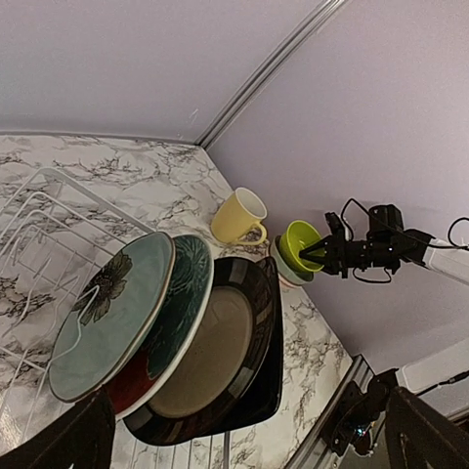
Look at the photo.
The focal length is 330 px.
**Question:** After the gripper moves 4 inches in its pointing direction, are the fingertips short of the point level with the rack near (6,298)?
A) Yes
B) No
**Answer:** A) Yes

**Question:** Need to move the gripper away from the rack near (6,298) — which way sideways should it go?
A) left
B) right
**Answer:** B) right

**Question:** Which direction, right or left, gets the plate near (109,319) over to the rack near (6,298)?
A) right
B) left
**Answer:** B) left

